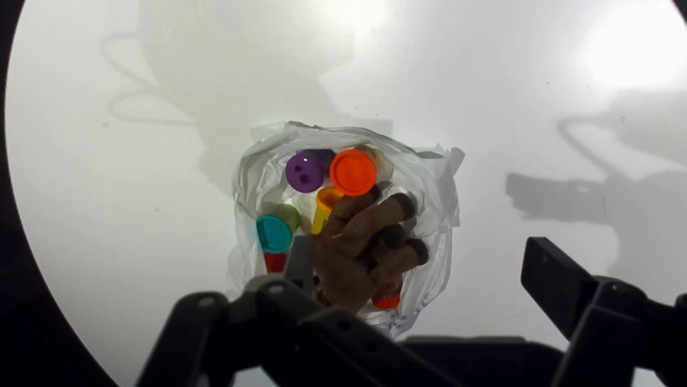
Roughly how far is the point at x=303, y=18 from the point at x=269, y=104 in the actual scene?
Approximately 0.11 metres.
What's the depth to the point at x=414, y=356?
Close to 0.08 metres.
Which of the point at x=269, y=104 and the point at x=182, y=302 is at the greater distance from the camera?
The point at x=269, y=104 is further.
